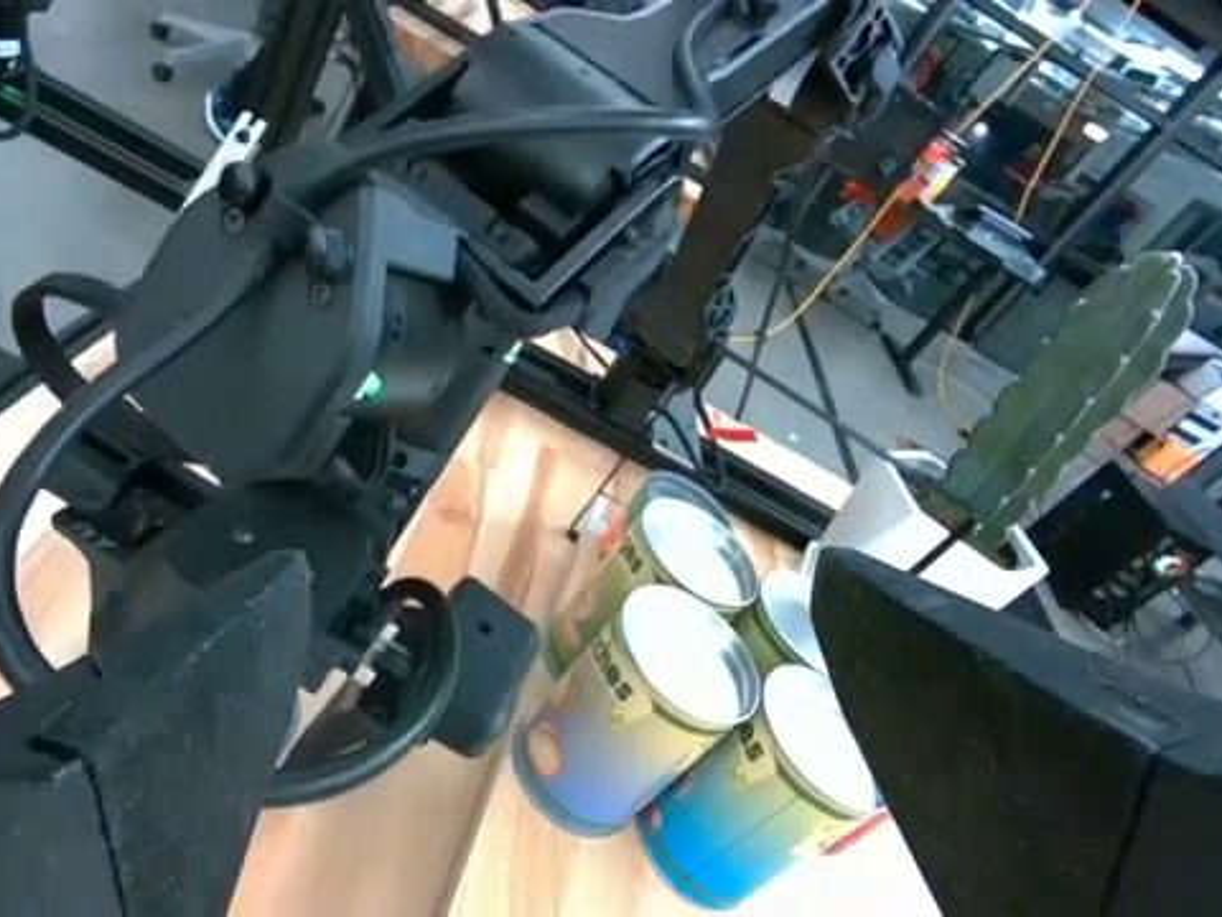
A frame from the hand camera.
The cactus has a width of 56 mm.
